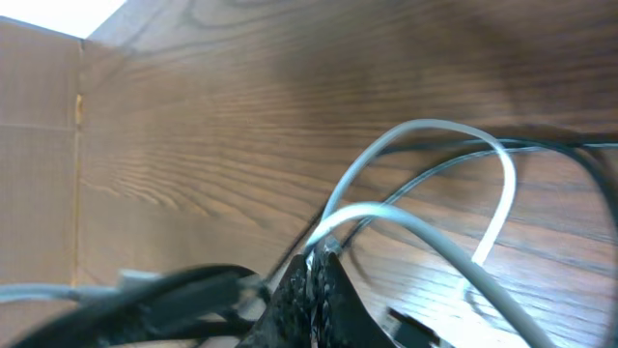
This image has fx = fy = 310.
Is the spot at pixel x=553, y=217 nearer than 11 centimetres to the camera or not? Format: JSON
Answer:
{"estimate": false}
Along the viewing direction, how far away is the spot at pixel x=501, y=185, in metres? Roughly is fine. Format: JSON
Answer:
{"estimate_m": 0.17}
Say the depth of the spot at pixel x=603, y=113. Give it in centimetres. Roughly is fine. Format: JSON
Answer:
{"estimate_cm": 14}
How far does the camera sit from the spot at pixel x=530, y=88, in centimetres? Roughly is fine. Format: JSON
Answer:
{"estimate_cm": 16}
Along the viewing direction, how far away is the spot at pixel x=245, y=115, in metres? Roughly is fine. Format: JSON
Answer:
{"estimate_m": 0.32}
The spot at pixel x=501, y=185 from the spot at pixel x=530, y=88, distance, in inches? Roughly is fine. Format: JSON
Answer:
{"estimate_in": 2}
